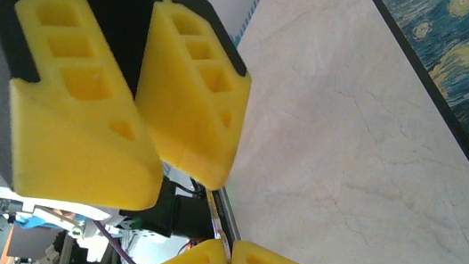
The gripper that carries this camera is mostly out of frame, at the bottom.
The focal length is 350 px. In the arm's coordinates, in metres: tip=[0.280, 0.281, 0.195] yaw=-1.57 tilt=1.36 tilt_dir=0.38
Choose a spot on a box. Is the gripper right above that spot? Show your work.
Box: at (459, 47)
Spot straight below the gripper: below the picture
Offset right in the picture ≈ 0.048 m
Offset up in the picture ≈ 0.097 m
Picture right, in the arm's axes = (cos(yaw), sin(yaw)) = (cos(-1.57), sin(-1.57)) = (0.001, -1.000)
Picture up, in the arm's axes = (-sin(yaw), cos(yaw)) = (1.000, 0.001)
Move = offset right × picture right + offset up × picture up = 0.048 × (0.001, -1.000) + 0.097 × (1.000, 0.001) = (0.097, -0.048) m
Target = tip + move = (0.280, 0.281) + (0.097, -0.048) = (0.377, 0.233) m
Length of the move = √(0.097² + (-0.048)²) = 0.108 m
Lined up (within 0.02 m)? 0.108 ≥ 0.02, so no
